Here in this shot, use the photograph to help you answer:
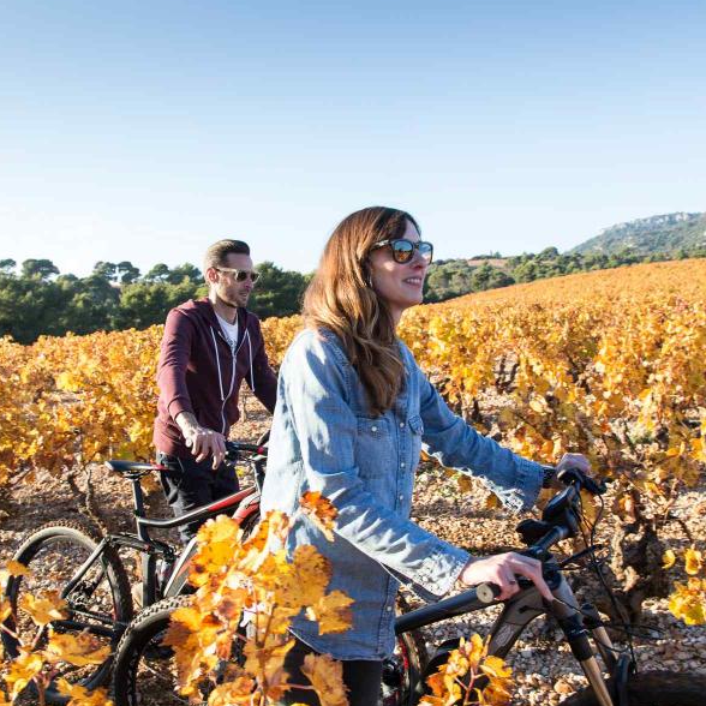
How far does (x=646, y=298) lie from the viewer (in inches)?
710

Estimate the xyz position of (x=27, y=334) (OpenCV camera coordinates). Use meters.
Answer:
(-21.80, -1.24, 37.56)

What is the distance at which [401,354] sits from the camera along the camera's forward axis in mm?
1676

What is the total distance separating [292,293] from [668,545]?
141 feet

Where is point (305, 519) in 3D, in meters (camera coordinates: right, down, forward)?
(-0.13, 0.44, 1.49)

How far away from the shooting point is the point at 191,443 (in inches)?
89.2

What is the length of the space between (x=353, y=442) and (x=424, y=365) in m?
6.84

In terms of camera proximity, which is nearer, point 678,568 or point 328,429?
point 328,429

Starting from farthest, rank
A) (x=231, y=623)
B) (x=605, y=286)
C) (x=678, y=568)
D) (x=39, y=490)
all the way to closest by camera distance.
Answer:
1. (x=605, y=286)
2. (x=39, y=490)
3. (x=678, y=568)
4. (x=231, y=623)

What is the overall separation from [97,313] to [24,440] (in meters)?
40.3

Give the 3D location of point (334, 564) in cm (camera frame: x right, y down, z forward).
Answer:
(-5, 57, 151)

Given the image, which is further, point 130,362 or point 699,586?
point 130,362

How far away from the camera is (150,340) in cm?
1300

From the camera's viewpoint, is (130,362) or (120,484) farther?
(130,362)

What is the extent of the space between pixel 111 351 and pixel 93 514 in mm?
8026

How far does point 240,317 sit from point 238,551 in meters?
2.24

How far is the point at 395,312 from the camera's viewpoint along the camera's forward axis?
1634 mm

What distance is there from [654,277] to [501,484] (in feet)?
150

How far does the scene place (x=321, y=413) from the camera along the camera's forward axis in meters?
1.37

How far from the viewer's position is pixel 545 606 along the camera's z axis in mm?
1537

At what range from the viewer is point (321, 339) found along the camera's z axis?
4.75 feet

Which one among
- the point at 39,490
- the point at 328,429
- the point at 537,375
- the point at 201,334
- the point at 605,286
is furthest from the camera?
the point at 605,286

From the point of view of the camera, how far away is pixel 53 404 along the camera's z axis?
9.88 meters
